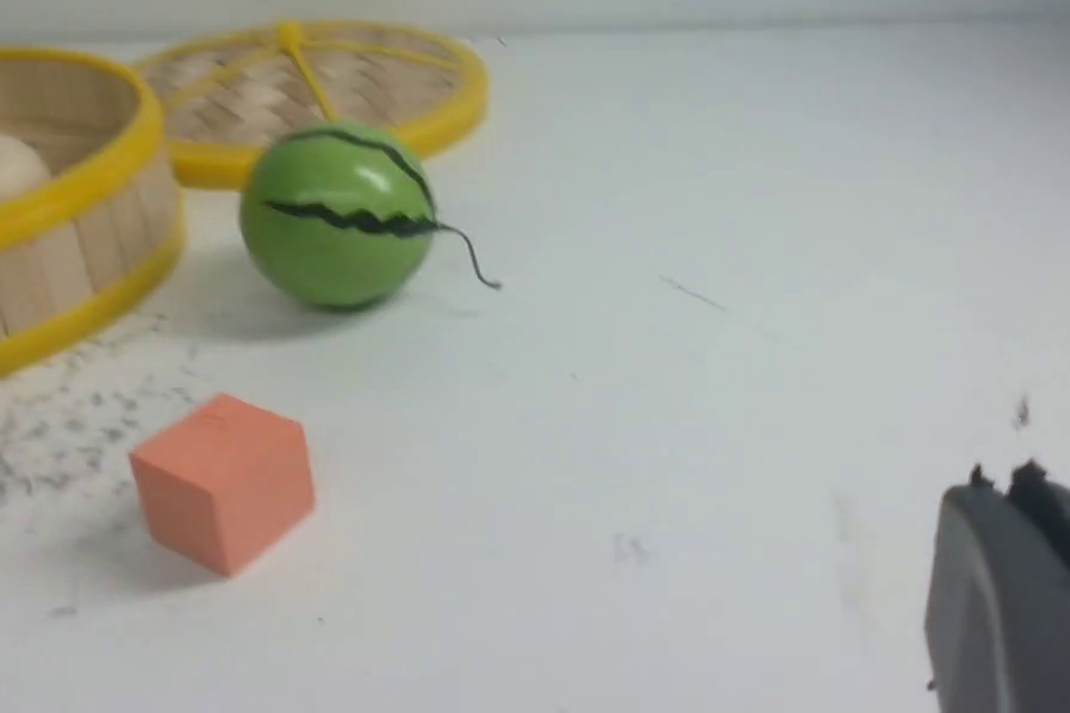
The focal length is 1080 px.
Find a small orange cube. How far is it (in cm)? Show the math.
Position in the image: (223, 467)
Endpoints: (151, 532), (304, 435)
Span in pixels = √((304 − 151)² + (532 − 435)²) = 181 px
True span ≈ 5.5 cm
Depth = focal length × true span / span in pixels = 1080 × 5.5 / 181 = 32.8 cm
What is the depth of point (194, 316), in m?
0.440
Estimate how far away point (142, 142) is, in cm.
43.8
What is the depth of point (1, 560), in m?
0.325
